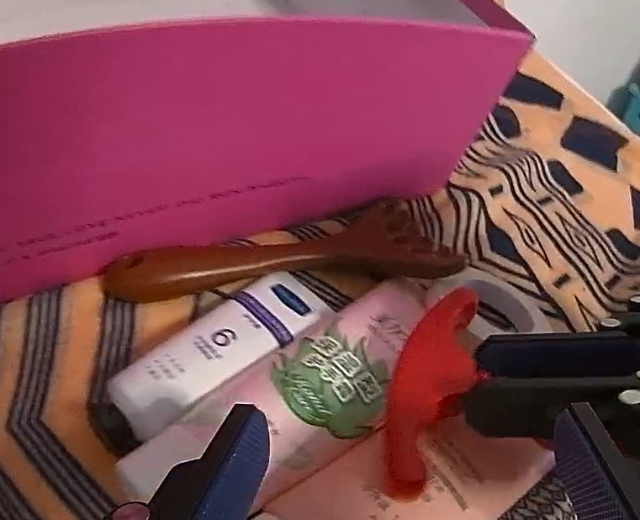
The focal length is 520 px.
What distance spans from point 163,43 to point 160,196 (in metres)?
0.061

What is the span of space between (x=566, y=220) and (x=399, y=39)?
0.603 ft

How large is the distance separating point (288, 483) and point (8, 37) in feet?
1.030

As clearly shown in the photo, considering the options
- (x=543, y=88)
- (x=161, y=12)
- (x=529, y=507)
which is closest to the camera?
(x=529, y=507)

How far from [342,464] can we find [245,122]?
114 mm

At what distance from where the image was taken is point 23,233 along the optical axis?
0.155m

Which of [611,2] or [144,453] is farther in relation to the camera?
[611,2]

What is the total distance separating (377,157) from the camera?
22.3 cm

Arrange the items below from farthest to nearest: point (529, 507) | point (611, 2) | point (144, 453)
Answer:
point (611, 2), point (529, 507), point (144, 453)

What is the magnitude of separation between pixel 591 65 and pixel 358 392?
0.768 meters

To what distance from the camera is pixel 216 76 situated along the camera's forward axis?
14.9 centimetres

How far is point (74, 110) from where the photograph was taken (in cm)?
13.2

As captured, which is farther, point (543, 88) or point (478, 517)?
point (543, 88)

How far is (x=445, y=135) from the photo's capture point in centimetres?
23.3

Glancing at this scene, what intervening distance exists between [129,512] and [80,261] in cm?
12.6

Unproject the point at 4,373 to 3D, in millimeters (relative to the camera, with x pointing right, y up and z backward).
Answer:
(-115, -38, -157)

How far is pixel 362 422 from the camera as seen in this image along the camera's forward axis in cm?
15.7

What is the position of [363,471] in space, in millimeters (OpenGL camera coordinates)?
(11, -61, -141)

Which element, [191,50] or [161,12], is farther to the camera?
[161,12]

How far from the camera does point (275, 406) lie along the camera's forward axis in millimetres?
146

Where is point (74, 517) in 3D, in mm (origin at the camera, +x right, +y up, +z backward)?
(-80, -77, -134)

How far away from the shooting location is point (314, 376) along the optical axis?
160 millimetres

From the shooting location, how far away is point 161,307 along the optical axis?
7.55 inches
